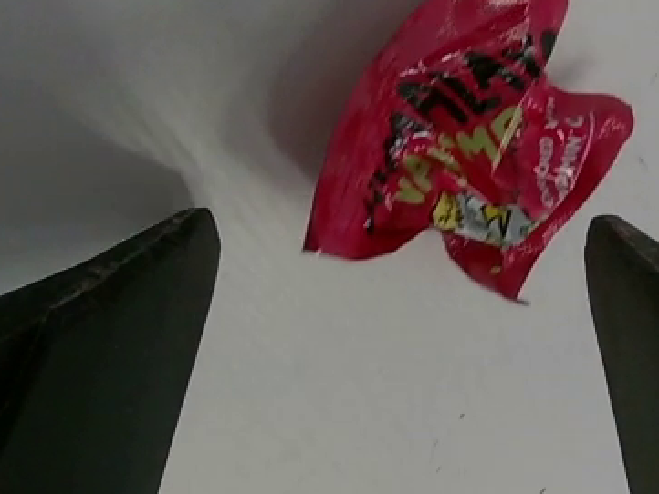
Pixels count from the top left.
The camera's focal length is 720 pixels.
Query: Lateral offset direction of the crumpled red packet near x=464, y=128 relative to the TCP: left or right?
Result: right
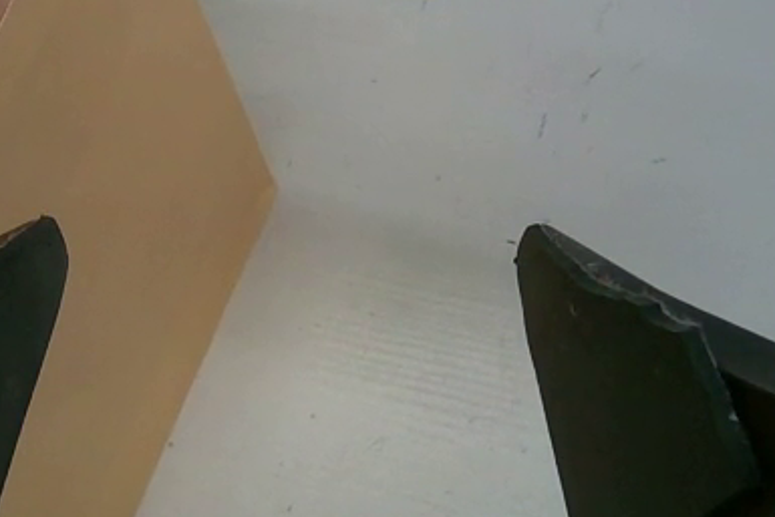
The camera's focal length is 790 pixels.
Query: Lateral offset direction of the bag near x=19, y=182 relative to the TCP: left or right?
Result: left
